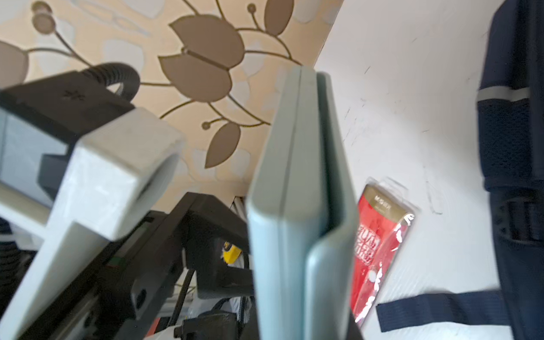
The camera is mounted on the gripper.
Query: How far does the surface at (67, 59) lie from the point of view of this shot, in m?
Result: Close to 0.470 m.
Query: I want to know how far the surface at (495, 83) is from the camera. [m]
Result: 0.236 m.
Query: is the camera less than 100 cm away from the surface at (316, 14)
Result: yes
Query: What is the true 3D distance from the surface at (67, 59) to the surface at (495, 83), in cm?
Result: Just about 57.6 cm.
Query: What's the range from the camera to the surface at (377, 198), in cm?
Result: Maybe 35.3 cm.
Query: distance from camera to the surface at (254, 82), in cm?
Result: 59.0 cm from the camera.
